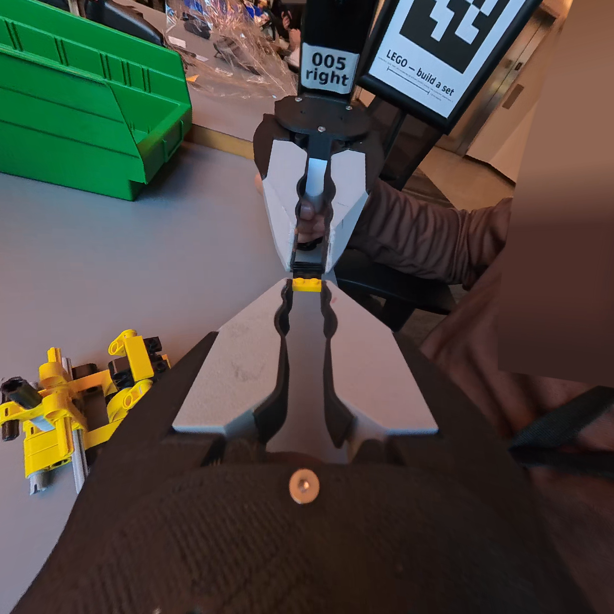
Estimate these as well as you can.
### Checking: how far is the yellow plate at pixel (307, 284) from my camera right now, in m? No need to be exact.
About 0.14 metres.

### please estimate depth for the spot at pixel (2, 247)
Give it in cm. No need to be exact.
Estimated at 19 centimetres.

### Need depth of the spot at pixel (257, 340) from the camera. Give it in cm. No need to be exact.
9 centimetres from the camera.

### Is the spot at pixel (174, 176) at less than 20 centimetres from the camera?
no

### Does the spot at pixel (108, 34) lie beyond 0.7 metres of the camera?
no

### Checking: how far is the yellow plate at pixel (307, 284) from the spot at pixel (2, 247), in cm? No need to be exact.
Estimated: 23 centimetres.

